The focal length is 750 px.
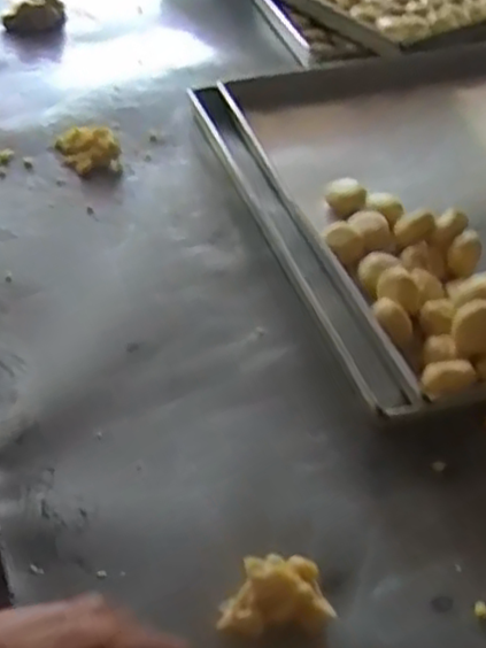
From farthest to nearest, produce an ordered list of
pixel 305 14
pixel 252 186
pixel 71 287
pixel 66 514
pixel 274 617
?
pixel 305 14, pixel 252 186, pixel 71 287, pixel 66 514, pixel 274 617

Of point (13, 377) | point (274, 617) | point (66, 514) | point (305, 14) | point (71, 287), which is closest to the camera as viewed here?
point (274, 617)

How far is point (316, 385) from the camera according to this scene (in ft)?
2.036

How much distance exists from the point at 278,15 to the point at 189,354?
2.028ft

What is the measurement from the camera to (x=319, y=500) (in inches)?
21.22

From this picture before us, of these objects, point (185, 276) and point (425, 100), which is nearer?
point (185, 276)

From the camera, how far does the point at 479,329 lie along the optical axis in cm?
60.8

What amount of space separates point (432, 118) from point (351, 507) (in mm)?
525

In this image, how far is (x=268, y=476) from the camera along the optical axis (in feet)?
1.797

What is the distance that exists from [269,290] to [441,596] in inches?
12.55

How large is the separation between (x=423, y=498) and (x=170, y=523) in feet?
0.610

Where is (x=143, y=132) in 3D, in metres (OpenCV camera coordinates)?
(-0.111, -0.210, 0.858)

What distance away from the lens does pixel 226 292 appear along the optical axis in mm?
692

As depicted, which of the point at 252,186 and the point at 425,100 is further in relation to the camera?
the point at 425,100

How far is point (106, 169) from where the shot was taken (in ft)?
2.667

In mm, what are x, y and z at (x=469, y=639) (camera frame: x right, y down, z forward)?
(143, 199, 465)

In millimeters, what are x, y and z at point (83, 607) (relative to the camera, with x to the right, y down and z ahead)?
(-80, 141, 361)

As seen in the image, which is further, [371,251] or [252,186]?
[252,186]

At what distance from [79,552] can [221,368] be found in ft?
0.662

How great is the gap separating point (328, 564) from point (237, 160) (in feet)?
1.582

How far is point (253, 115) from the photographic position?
2.942ft

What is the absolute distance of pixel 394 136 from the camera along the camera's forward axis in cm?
87.1

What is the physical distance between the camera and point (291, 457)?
562mm
